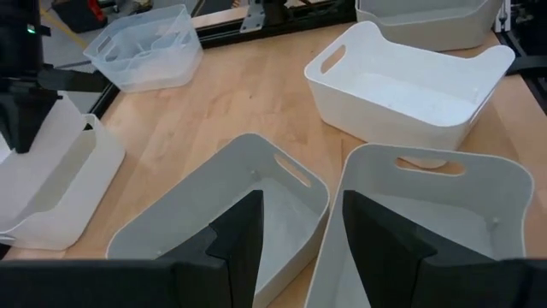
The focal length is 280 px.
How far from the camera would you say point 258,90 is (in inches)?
19.12

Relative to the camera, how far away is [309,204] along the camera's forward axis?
1.008ft

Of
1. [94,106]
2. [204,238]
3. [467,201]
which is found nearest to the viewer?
[204,238]

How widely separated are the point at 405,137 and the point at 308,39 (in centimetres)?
33.6

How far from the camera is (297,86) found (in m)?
0.46

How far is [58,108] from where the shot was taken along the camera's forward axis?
0.36 meters

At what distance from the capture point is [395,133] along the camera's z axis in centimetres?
29.9

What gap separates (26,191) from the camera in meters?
0.31

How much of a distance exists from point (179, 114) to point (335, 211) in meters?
0.37

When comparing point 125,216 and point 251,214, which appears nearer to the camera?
point 251,214

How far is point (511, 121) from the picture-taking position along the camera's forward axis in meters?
0.32

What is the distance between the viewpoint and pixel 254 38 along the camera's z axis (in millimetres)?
597

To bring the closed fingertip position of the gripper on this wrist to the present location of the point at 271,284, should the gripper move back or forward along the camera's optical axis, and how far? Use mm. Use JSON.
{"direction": "forward", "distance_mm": 131}

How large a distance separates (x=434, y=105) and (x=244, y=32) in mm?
409

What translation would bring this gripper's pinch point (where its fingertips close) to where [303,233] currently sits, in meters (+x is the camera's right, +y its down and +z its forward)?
(0.020, 0.065, 0.194)

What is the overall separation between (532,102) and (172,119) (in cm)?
52.6

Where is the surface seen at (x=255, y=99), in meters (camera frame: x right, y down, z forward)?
(-0.035, -0.097, 0.473)

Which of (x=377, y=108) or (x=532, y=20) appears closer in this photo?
(x=377, y=108)

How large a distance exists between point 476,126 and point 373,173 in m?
0.16

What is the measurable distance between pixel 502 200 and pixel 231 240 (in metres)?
0.26

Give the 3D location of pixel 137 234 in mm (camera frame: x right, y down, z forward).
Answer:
(-143, 80, 284)

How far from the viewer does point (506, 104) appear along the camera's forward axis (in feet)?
1.11

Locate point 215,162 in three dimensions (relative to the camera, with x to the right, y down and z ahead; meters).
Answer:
(-0.067, 0.006, 0.308)

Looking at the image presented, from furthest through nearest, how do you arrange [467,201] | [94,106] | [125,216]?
[94,106], [125,216], [467,201]

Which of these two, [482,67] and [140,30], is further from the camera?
[140,30]

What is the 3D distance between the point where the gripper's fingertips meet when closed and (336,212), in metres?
0.14

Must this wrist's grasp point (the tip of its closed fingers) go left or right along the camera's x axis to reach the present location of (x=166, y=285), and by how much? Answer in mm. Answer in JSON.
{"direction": "left", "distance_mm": 25}
